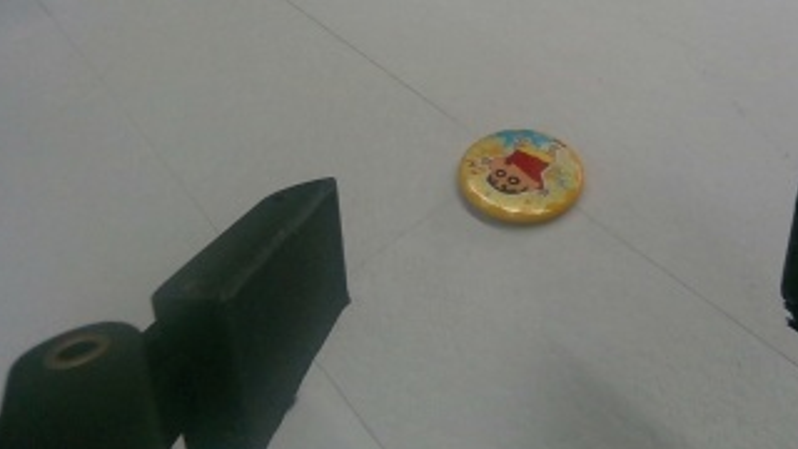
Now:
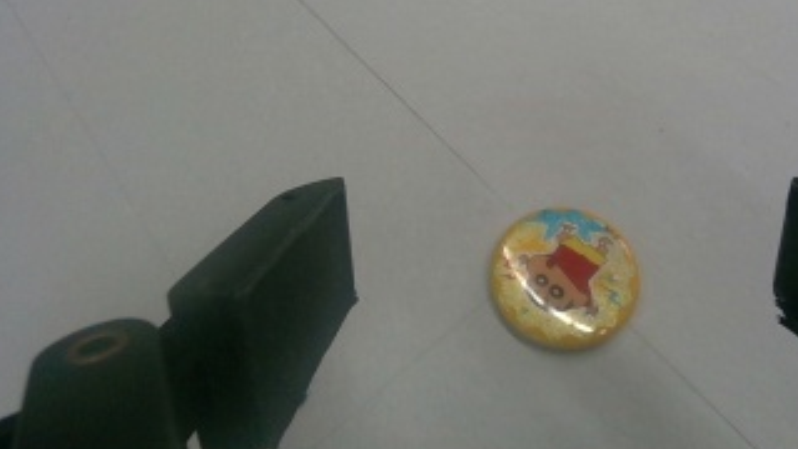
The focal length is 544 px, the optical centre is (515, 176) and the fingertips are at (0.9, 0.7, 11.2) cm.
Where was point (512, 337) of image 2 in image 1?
[473, 218]
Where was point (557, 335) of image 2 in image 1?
[515, 211]
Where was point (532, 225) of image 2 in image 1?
[493, 139]
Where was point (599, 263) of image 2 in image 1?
[549, 161]
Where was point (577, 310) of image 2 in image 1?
[531, 192]
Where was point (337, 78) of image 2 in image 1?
[330, 58]
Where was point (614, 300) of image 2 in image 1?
[563, 185]
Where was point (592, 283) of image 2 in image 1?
[543, 174]
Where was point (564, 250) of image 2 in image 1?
[519, 153]
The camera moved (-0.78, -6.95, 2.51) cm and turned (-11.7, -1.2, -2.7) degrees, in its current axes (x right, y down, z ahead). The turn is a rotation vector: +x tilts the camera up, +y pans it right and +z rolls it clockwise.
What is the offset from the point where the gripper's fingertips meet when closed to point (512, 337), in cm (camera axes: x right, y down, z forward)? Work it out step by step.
Same point in image 1: (473, 218)
Lens distortion: small
Without the rotation = (473, 218) rotated by (11.7, 1.2, 2.7) degrees = (485, 105)
Disparity in y = 105 - 337 = -232 px
Pixels from centre = 105 - 176 = -71 px
Depth = (focal length × move down - pixels from centre × move ahead) / disparity = (544 × (-6.95) - (-71) × 2.51) / (-232) = (-3780.8 - (-178.21)) / (-232) = -3602.59 / (-232) = 15.5 cm
Right of the camera = (x - centre x) × depth / focal length = (512 - 515) × 15.5 / 544 = -0.1 cm
Down from the camera = (y - centre y) × depth / focal length = (337 - 176) × 15.5 / 544 = 4.6 cm
Offset = (right, down, depth) - fingertips = (-0.1, 4.6, 15.5) - (0.9, 0.7, 11.2) = (-1.0, 3.9, 4.3) cm
Is that point where the fingertips would close? no
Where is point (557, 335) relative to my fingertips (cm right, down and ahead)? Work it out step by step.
Same point in image 1: (515, 211)
Lens distortion: small
Without the rotation = (515, 211) rotated by (11.7, 1.2, 2.7) degrees = (527, 100)
Disparity in y = 100 - 335 = -235 px
Pixels from centre = 100 - 176 = -76 px
Depth = (focal length × move down - pixels from centre × move ahead) / disparity = (544 × (-6.95) - (-76) × 2.51) / (-235) = (-3780.8 - (-190.76)) / (-235) = -3590.04 / (-235) = 15.3 cm
Right of the camera = (x - centre x) × depth / focal length = (557 - 515) × 15.3 / 544 = 1.2 cm
Down from the camera = (y - centre y) × depth / focal length = (335 - 176) × 15.3 / 544 = 4.5 cm
Offset = (right, down, depth) - fingertips = (1.2, 4.5, 15.3) - (0.9, 0.7, 11.2) = (0.3, 3.8, 4.1) cm
Is that point where the fingertips would close? no
